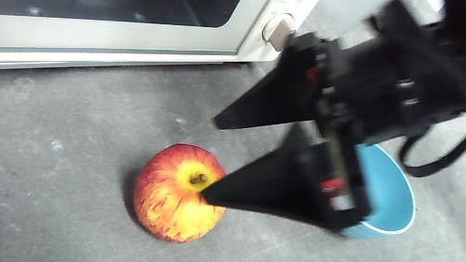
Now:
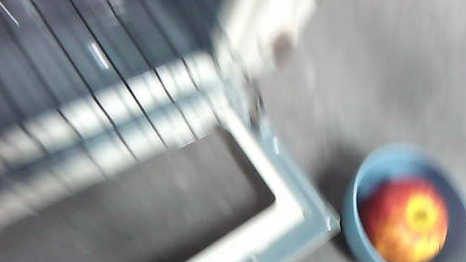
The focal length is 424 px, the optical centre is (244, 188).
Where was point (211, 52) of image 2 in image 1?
[226, 18]
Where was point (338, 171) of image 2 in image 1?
hidden
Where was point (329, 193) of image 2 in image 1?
hidden
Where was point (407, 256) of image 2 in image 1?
hidden
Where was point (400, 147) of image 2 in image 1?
hidden
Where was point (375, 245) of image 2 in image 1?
hidden
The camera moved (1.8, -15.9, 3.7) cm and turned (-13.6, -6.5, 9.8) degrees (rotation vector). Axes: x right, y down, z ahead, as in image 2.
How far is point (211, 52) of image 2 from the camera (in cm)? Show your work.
Match in image 1: (226, 18)
Lens distortion: small
With the camera's turn undone = (226, 18) rotated by (13.6, 6.5, -9.8) degrees = (233, -110)
Parallax in y = -110 - 52 = -162 px
Pixels from centre = -110 - 188 = -298 px
Depth = (focal length × move down - pixels from centre × move ahead) / parallax = (424 × (-15.9) - (-298) × 3.7) / (-162) = (-6741.6 - (-1102.6)) / (-162) = -5639 / (-162) = 34.8 cm
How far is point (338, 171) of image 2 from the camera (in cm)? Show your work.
Match in image 1: hidden, so can't triangulate
Depth by eye ≈ 43.4 cm
